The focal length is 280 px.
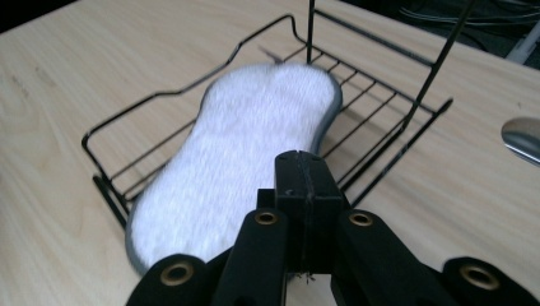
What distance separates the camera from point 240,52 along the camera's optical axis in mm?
302

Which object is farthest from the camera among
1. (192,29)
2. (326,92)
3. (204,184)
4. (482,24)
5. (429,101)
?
(482,24)

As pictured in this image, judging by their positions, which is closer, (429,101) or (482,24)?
(429,101)

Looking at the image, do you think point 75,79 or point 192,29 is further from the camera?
point 192,29

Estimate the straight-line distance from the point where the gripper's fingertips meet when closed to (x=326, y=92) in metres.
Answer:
0.088

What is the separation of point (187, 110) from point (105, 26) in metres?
0.211

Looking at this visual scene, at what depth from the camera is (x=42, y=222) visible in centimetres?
20.4

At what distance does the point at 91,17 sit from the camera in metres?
0.374

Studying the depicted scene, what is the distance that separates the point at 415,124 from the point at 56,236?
11.32 inches

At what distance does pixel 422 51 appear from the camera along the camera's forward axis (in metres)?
0.281

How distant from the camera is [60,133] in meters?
0.254

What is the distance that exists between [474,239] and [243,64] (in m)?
0.244

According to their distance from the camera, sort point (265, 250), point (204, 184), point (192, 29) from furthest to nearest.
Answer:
point (192, 29)
point (204, 184)
point (265, 250)

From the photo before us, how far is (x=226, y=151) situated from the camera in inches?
6.26

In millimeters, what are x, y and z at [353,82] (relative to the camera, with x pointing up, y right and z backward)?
(66, 79, -260)

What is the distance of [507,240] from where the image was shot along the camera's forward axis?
171 mm

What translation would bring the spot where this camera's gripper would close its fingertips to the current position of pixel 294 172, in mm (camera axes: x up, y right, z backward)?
(0, -1, 22)

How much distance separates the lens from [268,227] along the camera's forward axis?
0.217ft

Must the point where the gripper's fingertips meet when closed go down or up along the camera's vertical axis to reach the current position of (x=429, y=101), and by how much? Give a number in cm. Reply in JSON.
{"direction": "up", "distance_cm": 5.2}

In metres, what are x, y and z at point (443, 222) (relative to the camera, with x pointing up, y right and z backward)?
(-0.046, 0.114, -0.180)

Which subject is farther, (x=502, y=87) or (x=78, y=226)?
(x=502, y=87)

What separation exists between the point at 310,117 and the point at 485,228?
0.438 ft

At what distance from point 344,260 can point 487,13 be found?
1921 mm

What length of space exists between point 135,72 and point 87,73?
57mm

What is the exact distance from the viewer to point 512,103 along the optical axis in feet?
0.761

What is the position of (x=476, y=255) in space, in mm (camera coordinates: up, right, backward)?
(-63, 127, -168)

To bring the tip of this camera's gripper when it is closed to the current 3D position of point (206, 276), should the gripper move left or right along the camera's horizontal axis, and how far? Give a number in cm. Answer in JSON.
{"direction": "left", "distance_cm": 2.1}
